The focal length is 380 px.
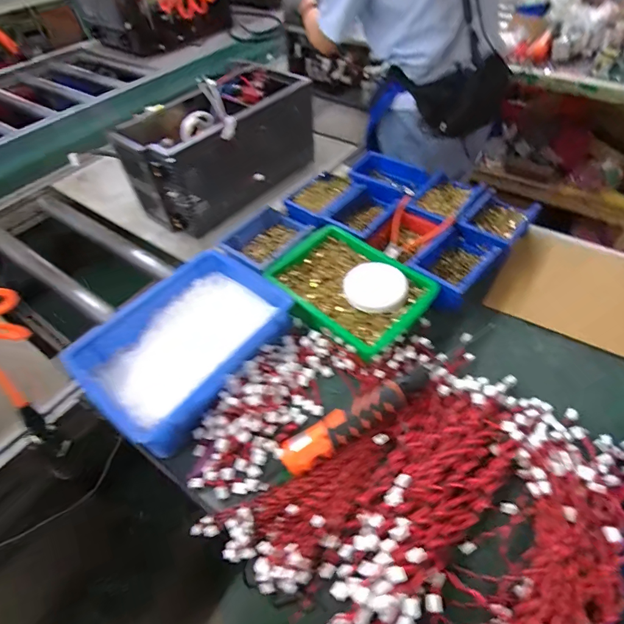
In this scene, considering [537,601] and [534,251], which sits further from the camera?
[534,251]

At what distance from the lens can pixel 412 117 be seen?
0.99 m

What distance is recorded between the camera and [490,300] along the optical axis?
2.199 ft

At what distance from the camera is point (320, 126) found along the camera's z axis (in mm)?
1179

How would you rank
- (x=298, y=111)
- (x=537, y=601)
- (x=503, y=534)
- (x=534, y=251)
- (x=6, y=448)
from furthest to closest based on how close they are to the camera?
(x=298, y=111)
(x=534, y=251)
(x=6, y=448)
(x=503, y=534)
(x=537, y=601)

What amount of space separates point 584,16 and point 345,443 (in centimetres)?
185.2

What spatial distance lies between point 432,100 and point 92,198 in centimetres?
90.0

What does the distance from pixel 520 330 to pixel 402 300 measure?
0.20 m

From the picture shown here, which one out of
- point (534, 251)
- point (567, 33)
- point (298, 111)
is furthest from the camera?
point (567, 33)

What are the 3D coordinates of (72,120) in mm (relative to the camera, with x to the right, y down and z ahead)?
(-745, -594, 1179)

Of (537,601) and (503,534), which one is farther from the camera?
(503,534)

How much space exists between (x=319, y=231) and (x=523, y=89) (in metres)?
1.62

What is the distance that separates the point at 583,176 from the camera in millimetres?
1527

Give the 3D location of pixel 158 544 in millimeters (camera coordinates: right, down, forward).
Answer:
(-472, 712, 1163)

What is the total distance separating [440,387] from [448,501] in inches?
6.01

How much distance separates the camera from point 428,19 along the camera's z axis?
86.3 centimetres

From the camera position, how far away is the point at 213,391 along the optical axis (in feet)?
1.76

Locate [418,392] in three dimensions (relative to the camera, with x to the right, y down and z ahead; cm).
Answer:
(14.9, 11.3, 53.3)

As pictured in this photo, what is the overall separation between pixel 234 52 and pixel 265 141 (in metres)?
0.84

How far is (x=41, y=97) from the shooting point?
1.41m

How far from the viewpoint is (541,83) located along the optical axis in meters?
1.33

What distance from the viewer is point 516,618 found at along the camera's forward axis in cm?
39.4

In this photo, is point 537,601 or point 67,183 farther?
point 67,183
